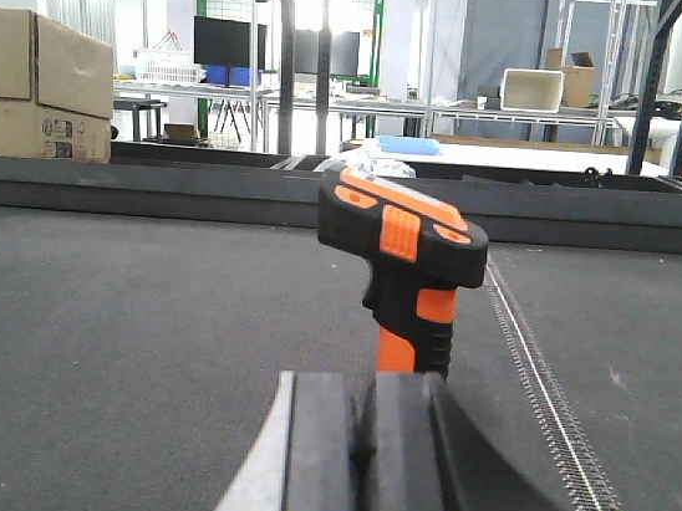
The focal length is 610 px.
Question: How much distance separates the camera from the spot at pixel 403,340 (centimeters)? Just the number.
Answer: 36.1

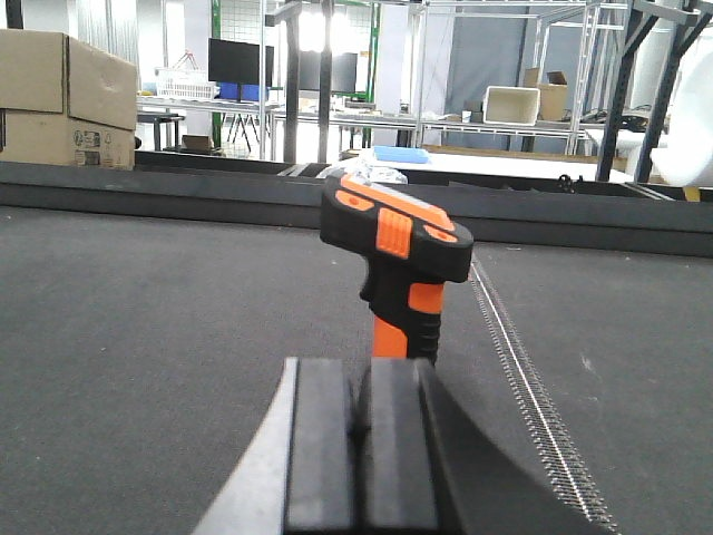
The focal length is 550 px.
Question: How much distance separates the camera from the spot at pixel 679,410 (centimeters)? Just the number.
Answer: 45.7

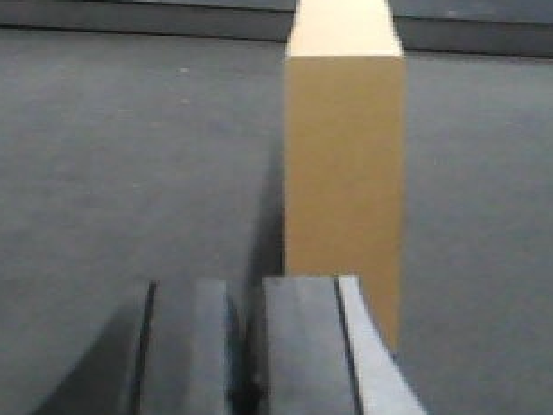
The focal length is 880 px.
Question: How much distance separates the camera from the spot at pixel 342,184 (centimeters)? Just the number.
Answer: 39.4

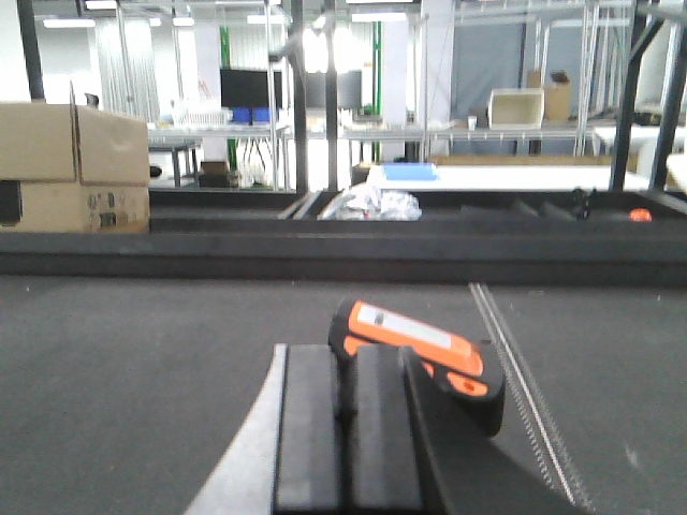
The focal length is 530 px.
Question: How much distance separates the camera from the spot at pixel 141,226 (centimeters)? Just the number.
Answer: 117.6

